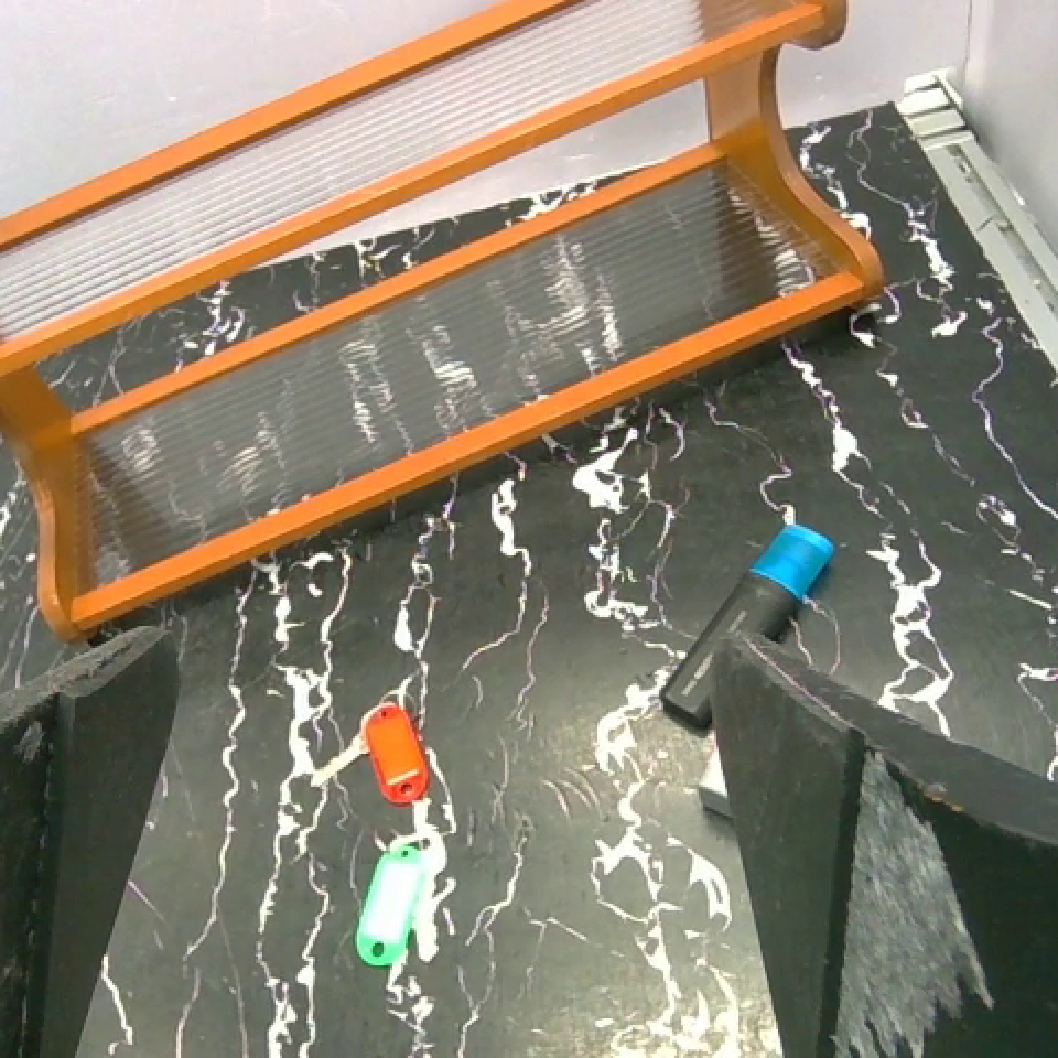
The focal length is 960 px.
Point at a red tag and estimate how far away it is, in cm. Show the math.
Pixel: (400, 761)
Endpoints: (380, 706), (411, 800)
Size in pixels = sqrt((411 - 380)**2 + (800 - 706)**2) = 99 px
Physical size ~ 4.8 cm
Depth = focal length * physical size / size in pixels = 960 * 4.8 / 99 = 46.5 cm
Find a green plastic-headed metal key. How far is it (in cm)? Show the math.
Pixel: (386, 920)
Endpoints: (374, 963), (408, 844)
Size in pixels = sqrt((408 - 374)**2 + (963 - 844)**2) = 124 px
Physical size ~ 4.8 cm
Depth = focal length * physical size / size in pixels = 960 * 4.8 / 124 = 37.2 cm
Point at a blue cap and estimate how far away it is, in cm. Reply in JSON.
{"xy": [794, 556], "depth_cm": 43.3}
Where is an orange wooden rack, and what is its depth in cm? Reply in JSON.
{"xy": [536, 67], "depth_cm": 50.5}
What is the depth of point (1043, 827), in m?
0.07
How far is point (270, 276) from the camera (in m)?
0.72
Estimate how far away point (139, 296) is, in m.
0.45
